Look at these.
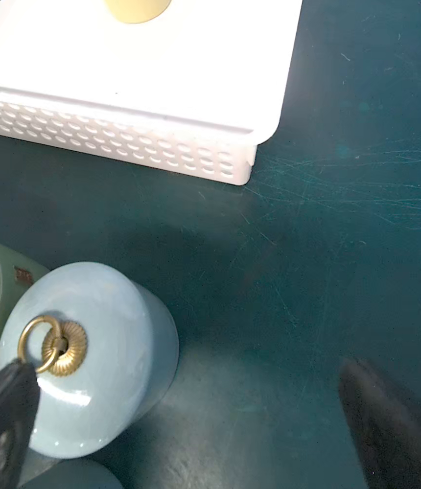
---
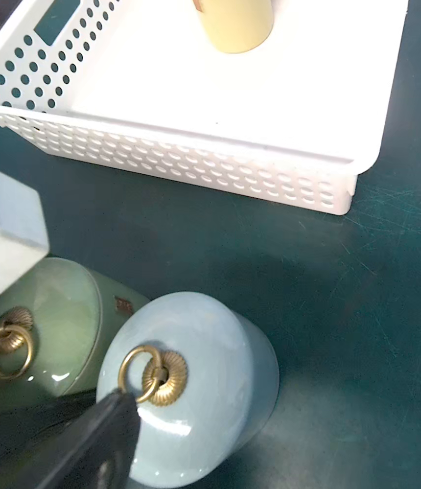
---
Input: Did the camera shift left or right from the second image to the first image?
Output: Right.
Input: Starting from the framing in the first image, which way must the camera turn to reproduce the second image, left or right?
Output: Left.
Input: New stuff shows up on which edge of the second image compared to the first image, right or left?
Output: Left.
